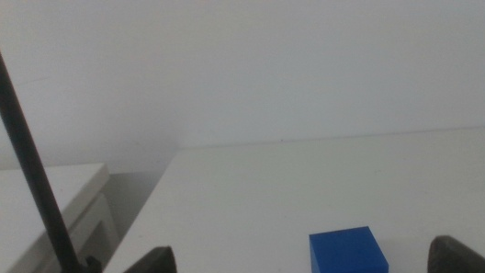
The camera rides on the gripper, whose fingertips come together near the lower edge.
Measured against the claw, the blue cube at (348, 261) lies right.
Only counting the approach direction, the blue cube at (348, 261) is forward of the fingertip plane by 15.2 cm.
